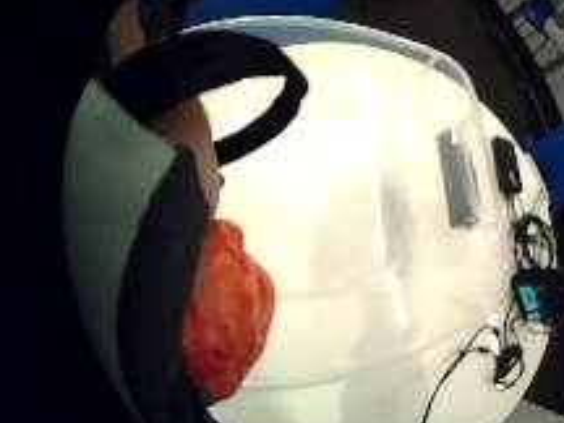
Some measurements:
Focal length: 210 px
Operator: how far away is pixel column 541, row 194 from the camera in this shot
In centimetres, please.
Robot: 24.0 centimetres
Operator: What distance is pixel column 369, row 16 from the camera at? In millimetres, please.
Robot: 1238 millimetres
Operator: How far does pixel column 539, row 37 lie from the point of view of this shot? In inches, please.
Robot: 20.5 inches
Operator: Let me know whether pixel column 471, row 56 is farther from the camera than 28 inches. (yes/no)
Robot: Yes
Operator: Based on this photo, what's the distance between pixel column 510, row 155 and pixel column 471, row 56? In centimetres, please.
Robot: 197.5 centimetres
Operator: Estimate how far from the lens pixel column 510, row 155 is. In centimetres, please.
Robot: 23.4 centimetres
